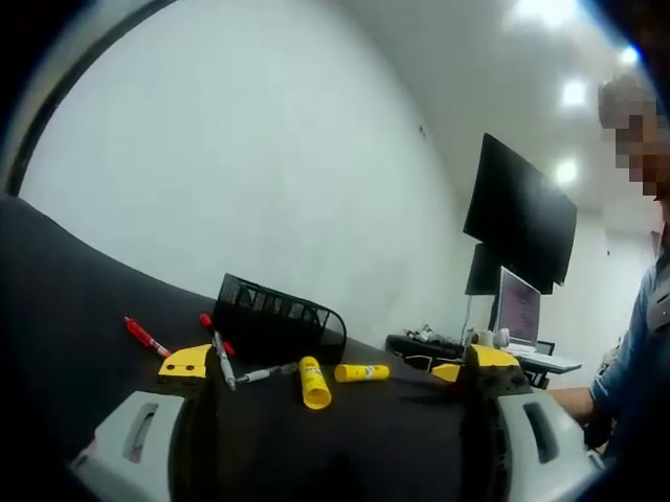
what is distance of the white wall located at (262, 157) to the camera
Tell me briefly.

The white wall located at (262, 157) lies at roughly 0.627 meters from the camera.

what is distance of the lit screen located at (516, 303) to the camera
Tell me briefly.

The lit screen located at (516, 303) lies at roughly 0.528 meters from the camera.

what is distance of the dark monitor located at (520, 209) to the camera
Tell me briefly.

The dark monitor located at (520, 209) lies at roughly 0.556 meters from the camera.

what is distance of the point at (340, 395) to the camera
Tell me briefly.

The point at (340, 395) lies at roughly 0.247 meters from the camera.

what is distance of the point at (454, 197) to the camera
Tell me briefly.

The point at (454, 197) lies at roughly 2.130 meters from the camera.

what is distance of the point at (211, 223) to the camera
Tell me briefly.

The point at (211, 223) lies at roughly 0.540 meters from the camera.

